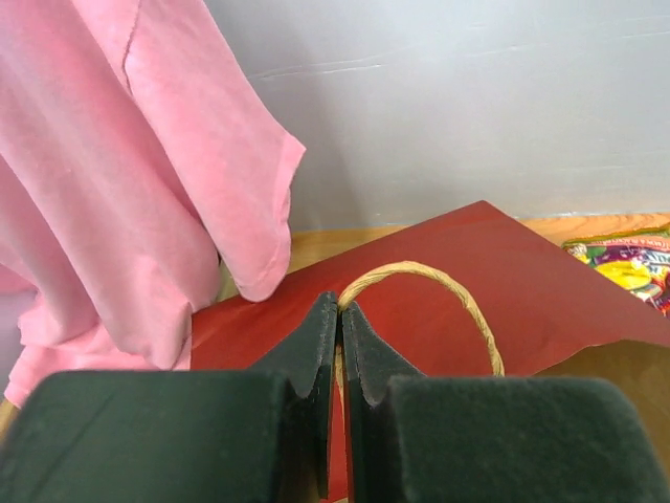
Say how far point 642,243 is from point 533,143.
A: 251 millimeters B: 158 millimeters
B

Which one is deeper in the image, point 224,111 or point 501,161?
A: point 501,161 B: point 224,111
A

Give me the range from the camera to point 194,188.
A: 79 millimeters B: 115 millimeters C: 166 millimeters D: 240 millimeters
D

Find which of point 141,275 and point 642,243 lies farther from the camera.
A: point 642,243 B: point 141,275
A

Tell me how far into the scene point 533,143 sits, measured from the camera.
A: 858 millimeters B: 589 millimeters C: 404 millimeters
C

What distance separates point 282,219 from the camera?
A: 73 millimeters B: 35 millimeters C: 321 millimeters D: 153 millimeters
C

